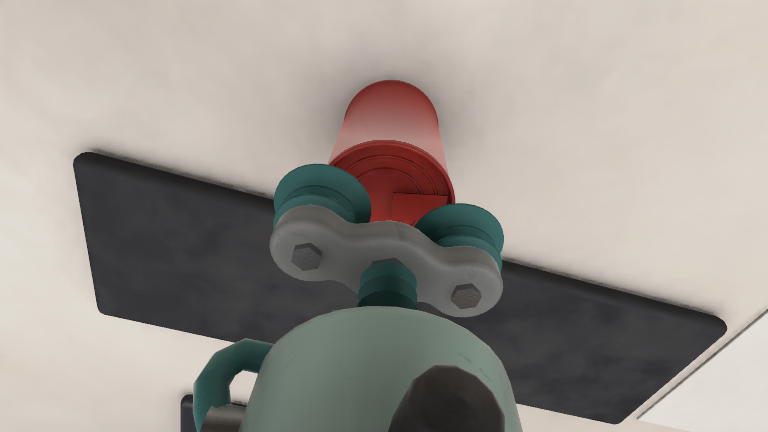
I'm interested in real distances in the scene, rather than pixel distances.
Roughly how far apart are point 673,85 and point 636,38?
0.040 metres

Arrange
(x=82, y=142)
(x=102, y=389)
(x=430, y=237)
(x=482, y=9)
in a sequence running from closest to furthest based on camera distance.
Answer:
(x=430, y=237), (x=482, y=9), (x=82, y=142), (x=102, y=389)

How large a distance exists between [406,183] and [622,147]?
6.84 inches

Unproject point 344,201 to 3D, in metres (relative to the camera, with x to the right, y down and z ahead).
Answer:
(-0.012, -0.004, 0.119)

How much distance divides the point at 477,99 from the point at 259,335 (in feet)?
0.877

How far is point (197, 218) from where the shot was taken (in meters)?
0.278

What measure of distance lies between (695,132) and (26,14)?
1.354ft

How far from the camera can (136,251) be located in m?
0.297

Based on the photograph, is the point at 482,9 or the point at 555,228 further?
the point at 555,228

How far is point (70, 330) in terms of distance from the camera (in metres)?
0.380

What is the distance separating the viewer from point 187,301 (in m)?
0.325

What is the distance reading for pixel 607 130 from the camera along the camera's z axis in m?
0.249

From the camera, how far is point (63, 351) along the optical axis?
399mm

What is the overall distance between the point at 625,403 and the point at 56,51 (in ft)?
1.766

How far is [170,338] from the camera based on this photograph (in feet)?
1.248

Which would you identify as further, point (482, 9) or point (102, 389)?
point (102, 389)

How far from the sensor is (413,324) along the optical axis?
6.5 cm

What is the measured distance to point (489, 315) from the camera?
0.319 m

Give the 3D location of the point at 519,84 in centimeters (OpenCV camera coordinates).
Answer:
(8.2, -8.0, 23.6)

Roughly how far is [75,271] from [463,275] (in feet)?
1.210

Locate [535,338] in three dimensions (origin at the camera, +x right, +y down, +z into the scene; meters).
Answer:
(0.130, 0.105, 0.332)

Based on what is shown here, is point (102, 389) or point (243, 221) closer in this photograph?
point (243, 221)

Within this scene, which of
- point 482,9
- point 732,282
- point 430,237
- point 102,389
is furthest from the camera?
point 102,389
